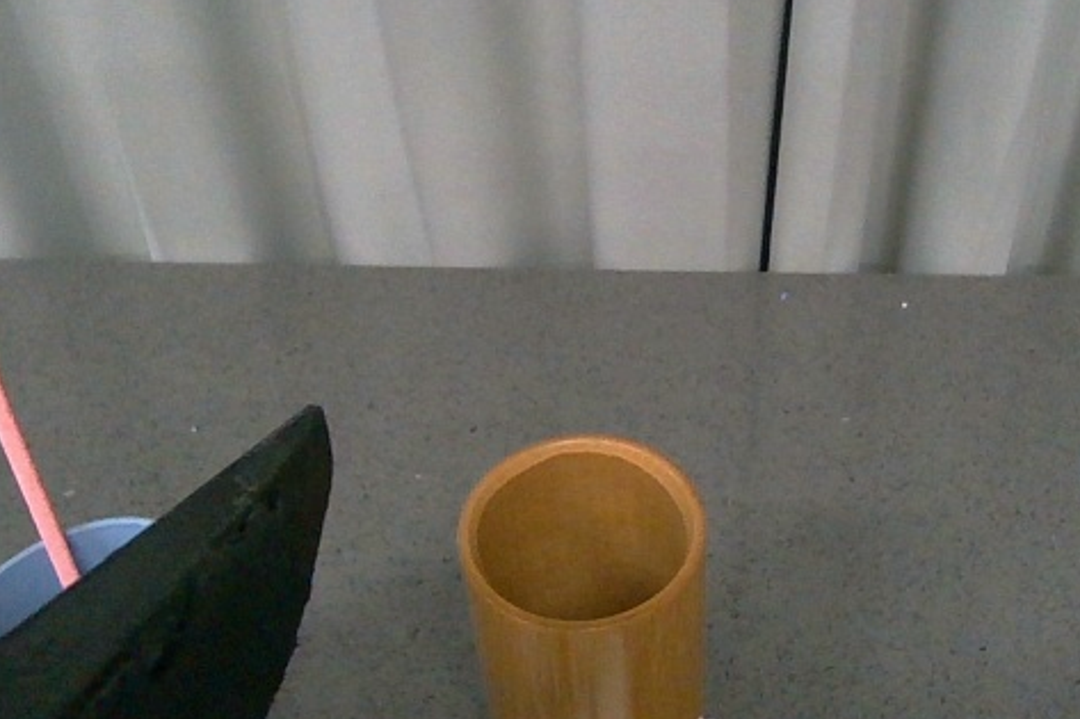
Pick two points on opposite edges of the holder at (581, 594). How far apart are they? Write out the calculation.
Real size ≈ 7.3 cm
Edge pixels: (471, 601), (704, 601)
Size in pixels = 704 − 471 = 233 px
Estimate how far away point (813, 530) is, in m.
0.45
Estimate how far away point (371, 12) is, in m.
0.56
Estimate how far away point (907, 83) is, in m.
0.62
